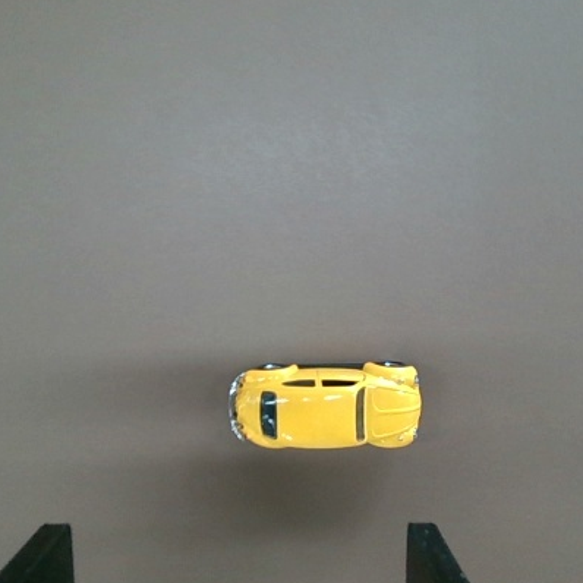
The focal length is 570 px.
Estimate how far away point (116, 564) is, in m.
0.353
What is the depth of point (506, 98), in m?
0.319
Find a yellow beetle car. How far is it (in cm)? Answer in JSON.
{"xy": [325, 406], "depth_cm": 30.6}
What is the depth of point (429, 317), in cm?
33.4
